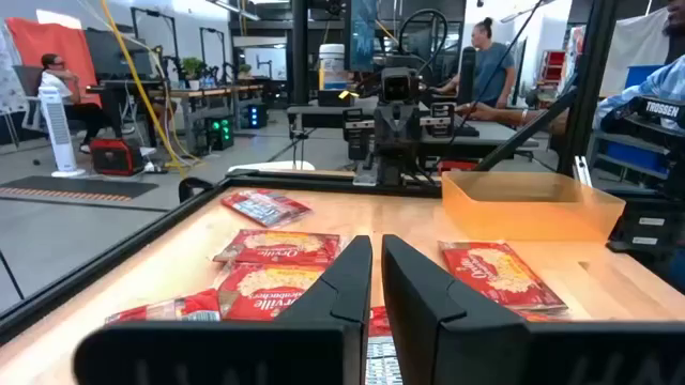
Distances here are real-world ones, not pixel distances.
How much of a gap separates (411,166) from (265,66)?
190.73 inches

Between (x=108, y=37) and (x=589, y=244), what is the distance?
190.89 inches

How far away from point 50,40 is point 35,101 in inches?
26.82

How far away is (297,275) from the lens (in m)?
0.422

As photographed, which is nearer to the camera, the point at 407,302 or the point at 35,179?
the point at 407,302

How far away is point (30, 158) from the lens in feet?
13.561

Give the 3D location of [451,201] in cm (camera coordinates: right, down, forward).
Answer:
(19.7, 1.0, 64.8)

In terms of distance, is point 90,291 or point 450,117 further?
point 450,117

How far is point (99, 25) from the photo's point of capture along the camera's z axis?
417.6cm

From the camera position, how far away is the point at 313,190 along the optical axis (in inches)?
30.62

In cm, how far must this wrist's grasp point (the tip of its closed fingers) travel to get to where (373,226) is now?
49.8

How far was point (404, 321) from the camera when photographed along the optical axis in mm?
80

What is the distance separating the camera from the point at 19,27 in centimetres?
362.0

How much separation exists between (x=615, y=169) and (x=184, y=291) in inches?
161.53

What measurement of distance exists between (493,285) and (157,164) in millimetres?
4031

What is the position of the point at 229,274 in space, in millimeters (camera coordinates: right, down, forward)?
(-144, 97, 430)

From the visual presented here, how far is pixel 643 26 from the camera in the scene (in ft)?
10.315

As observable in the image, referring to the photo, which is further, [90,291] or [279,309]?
[90,291]

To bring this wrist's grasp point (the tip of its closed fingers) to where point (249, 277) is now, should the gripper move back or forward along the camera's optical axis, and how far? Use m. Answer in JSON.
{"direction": "forward", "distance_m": 0.306}

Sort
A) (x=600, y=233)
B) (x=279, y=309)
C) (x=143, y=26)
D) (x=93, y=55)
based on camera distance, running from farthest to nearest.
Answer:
1. (x=143, y=26)
2. (x=93, y=55)
3. (x=600, y=233)
4. (x=279, y=309)

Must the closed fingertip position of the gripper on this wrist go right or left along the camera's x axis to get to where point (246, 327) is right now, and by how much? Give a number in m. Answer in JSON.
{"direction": "left", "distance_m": 0.020}

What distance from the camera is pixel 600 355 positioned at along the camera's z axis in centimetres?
3.5

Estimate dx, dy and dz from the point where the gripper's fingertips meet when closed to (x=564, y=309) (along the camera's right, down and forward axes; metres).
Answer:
(0.238, 0.109, 0.279)

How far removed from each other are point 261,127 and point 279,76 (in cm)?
88.0

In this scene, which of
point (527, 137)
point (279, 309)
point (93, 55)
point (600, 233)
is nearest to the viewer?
point (279, 309)

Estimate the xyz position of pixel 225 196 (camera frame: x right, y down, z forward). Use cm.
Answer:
(-25.2, 0.0, 72.7)

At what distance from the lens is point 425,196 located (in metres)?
0.755
